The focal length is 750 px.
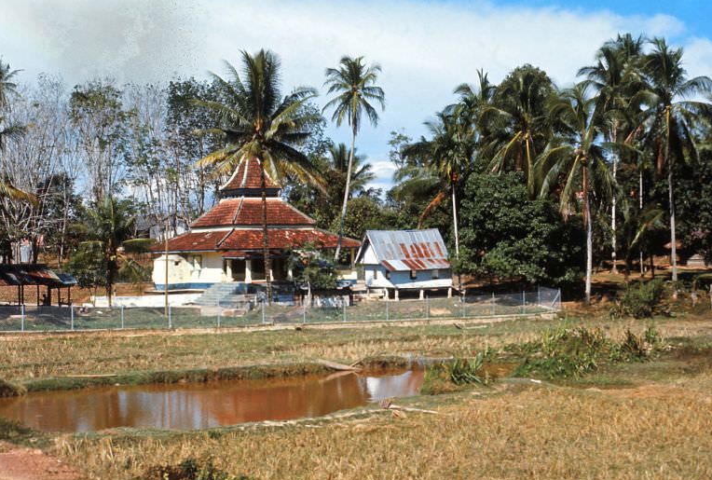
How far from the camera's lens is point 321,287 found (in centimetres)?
3930

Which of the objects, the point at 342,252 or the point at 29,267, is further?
the point at 342,252

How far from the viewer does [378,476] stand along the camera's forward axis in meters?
11.2

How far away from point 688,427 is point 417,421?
16.4ft

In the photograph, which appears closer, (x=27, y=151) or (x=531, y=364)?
(x=531, y=364)

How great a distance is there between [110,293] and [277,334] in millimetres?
10942

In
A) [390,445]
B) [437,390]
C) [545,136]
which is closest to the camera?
[390,445]

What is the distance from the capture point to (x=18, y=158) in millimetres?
55593

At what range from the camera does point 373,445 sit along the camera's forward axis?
13201 millimetres

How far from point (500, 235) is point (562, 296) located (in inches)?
217

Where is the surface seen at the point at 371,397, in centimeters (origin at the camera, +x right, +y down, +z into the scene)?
(41, 422, 2001)

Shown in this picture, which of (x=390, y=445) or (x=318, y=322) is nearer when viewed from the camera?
(x=390, y=445)

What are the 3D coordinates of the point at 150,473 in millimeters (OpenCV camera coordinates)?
(-3049, 3471, 11069)

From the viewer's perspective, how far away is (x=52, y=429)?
1649 cm

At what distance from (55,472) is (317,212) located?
49.3 meters

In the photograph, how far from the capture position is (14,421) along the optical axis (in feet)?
49.7

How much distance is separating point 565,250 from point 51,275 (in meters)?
26.5

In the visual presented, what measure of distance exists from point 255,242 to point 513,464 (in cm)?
3162

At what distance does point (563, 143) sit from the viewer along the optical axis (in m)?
40.1

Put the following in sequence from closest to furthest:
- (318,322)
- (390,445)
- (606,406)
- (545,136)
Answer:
(390,445) < (606,406) < (318,322) < (545,136)

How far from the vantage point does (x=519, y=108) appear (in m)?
44.0

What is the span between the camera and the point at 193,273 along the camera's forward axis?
44.8m

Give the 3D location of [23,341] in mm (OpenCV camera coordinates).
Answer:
(-12779, 3908, 28715)
